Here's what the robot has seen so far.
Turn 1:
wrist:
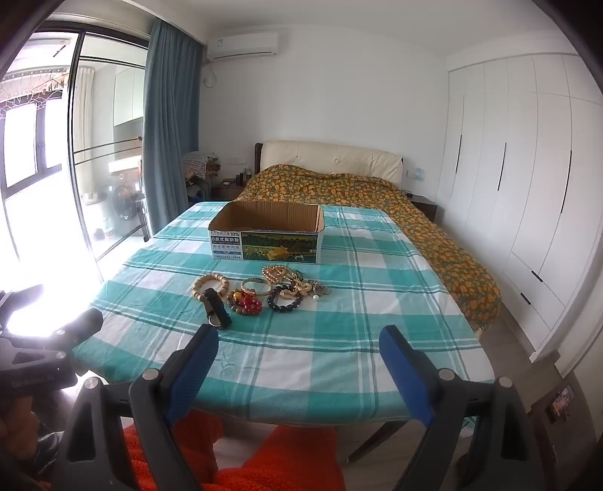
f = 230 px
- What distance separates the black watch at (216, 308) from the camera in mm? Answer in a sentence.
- It's about 361 mm away.
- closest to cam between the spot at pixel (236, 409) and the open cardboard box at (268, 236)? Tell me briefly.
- Should be the spot at pixel (236, 409).
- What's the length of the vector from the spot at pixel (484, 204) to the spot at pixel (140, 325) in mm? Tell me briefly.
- Looks like 2645 mm.
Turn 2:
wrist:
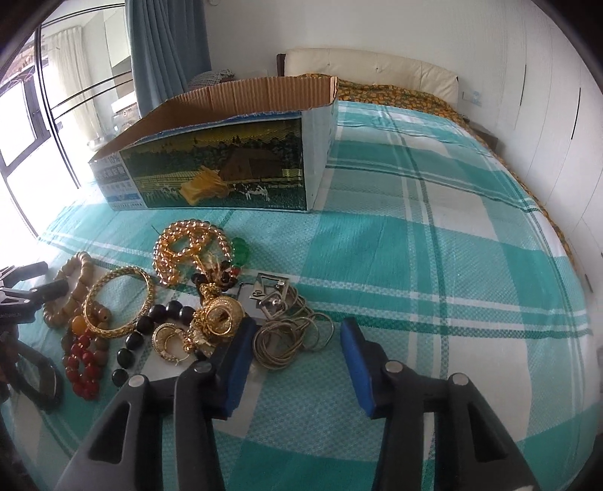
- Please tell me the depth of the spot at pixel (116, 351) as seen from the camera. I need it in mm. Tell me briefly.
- Approximately 117 mm.
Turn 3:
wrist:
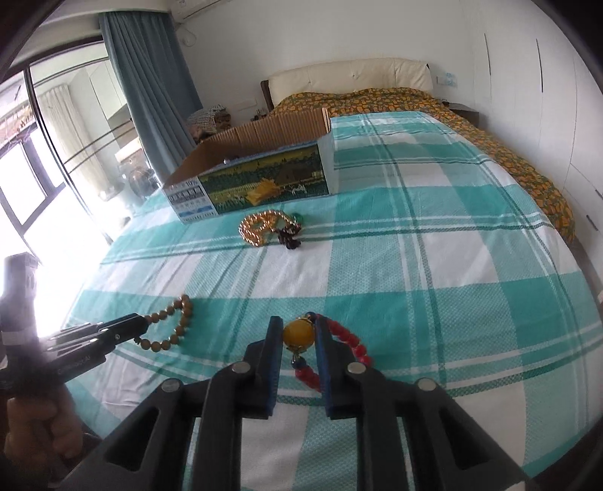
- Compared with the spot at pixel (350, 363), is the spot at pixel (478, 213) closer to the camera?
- no
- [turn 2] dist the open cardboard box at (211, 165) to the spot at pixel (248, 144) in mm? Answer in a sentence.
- I get 40 mm.
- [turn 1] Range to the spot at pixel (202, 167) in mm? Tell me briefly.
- Looks like 2283 mm.
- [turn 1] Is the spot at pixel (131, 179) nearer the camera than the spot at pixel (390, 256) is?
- no
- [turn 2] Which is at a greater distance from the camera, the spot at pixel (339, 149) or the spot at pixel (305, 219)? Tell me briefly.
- the spot at pixel (339, 149)
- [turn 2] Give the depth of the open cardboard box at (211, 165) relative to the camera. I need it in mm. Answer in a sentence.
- It's 169 mm away.
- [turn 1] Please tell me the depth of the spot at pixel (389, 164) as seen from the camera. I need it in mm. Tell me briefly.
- Approximately 2382 mm.
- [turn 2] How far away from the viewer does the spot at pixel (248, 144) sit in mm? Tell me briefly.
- Maybe 150 mm.
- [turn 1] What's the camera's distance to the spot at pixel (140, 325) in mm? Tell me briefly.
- 356 mm from the camera.
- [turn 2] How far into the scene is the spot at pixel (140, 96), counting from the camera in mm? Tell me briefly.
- 1064 mm.
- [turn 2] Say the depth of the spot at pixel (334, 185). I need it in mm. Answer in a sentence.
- It's roughly 217 mm from the lens.
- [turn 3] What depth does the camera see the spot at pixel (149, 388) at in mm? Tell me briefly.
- 178 mm.
